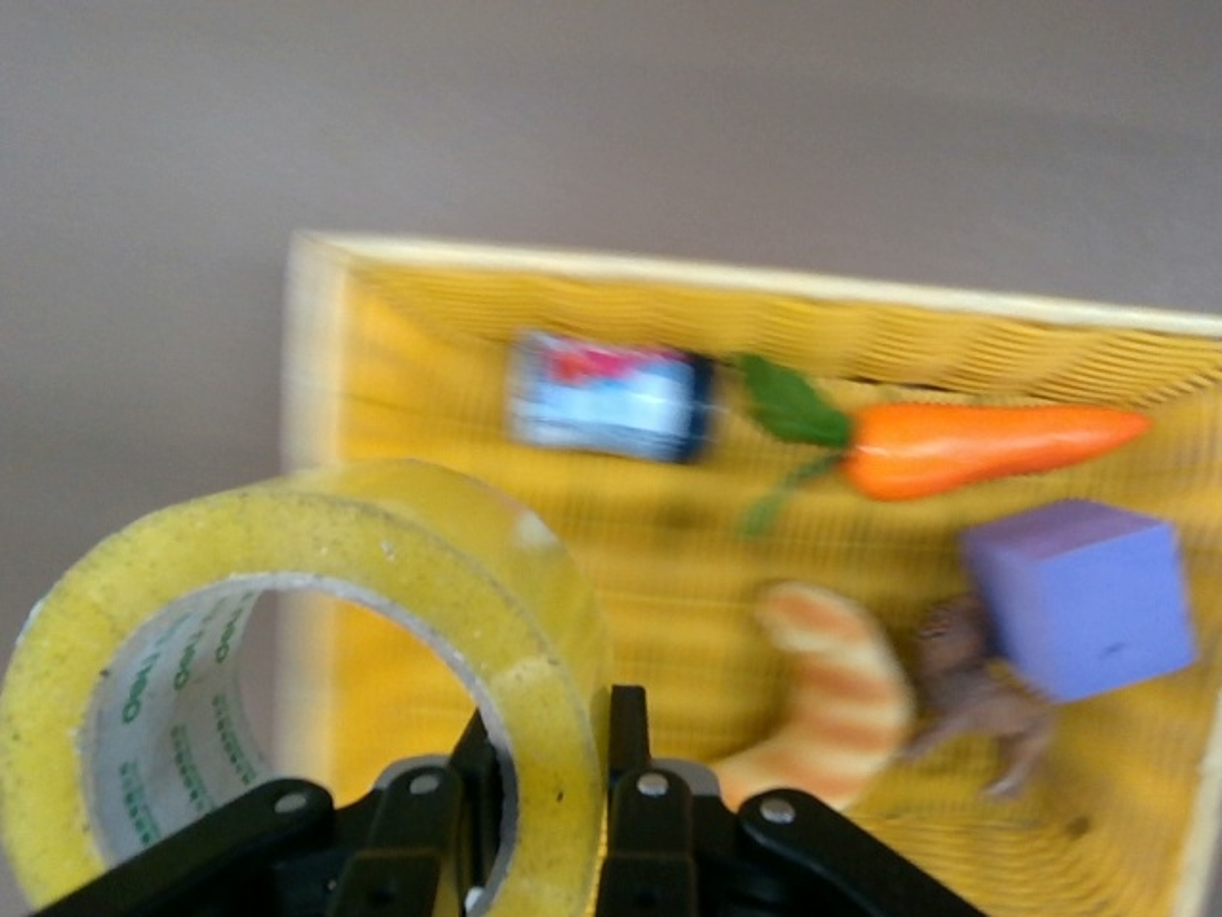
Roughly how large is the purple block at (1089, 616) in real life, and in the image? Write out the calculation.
True size ~ 8.4 cm
Opposite edges: (1056, 502), (1111, 689)
Size in pixels = sqrt((1111 - 1056)**2 + (689 - 502)**2) = 195 px
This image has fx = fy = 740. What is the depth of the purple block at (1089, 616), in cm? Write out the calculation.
Depth = focal length * true size / size in pixels = 740 * 8.4 / 195 = 31.9 cm
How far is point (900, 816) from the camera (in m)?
0.371
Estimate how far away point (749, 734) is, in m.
0.366
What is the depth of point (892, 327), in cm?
29.0
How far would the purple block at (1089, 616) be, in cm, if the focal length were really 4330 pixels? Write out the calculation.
Depth = focal length * true size / size in pixels = 4330 * 8.4 / 195 = 186.5 cm
